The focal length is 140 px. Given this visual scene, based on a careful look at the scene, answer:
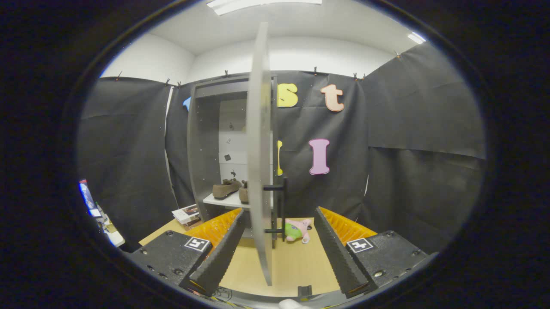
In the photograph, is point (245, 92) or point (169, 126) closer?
point (245, 92)

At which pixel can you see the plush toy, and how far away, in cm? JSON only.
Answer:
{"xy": [297, 230], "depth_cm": 69.4}

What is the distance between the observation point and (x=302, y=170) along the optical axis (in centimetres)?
106.6

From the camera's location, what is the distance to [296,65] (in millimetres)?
1034

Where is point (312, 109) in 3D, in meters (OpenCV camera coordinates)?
(0.255, -0.451, 1.013)

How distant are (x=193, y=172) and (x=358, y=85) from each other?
1.473 m

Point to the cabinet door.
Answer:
(259,154)

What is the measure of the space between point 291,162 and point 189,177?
89.8 cm

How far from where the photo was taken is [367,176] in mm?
1036

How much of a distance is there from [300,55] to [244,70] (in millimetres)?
595

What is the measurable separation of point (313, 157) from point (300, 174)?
18.6 centimetres

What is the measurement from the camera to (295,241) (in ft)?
2.189

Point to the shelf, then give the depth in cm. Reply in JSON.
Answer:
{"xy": [223, 201], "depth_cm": 60.2}

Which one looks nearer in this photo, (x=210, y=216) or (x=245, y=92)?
(x=245, y=92)

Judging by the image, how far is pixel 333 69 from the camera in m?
1.001

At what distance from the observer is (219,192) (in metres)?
0.616

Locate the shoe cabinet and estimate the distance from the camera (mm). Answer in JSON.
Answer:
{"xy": [201, 141], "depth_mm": 612}

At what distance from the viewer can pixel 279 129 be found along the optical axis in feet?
3.359

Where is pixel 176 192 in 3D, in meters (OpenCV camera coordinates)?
(-0.994, 0.356, 1.070)

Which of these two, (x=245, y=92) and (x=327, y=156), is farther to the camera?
(x=327, y=156)

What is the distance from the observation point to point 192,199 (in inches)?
42.04
